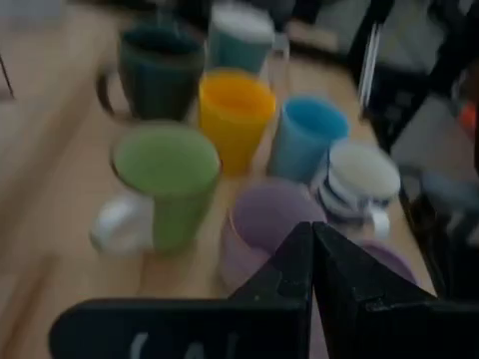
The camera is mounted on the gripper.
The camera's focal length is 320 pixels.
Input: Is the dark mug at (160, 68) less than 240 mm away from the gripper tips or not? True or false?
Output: False
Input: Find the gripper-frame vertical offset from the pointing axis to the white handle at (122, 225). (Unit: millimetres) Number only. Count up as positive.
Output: -60
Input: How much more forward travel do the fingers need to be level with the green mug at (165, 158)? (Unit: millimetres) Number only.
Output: 191
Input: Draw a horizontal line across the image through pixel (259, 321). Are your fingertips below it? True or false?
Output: False
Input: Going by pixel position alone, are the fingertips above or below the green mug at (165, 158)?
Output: Below
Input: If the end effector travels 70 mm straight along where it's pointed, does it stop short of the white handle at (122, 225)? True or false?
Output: True
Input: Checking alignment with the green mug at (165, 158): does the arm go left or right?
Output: left
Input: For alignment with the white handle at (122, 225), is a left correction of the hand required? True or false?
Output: True
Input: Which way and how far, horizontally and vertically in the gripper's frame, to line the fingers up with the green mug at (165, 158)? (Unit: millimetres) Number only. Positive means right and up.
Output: -122, -25
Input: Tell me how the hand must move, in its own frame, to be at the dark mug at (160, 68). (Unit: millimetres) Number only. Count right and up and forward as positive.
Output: -145, 53, 268
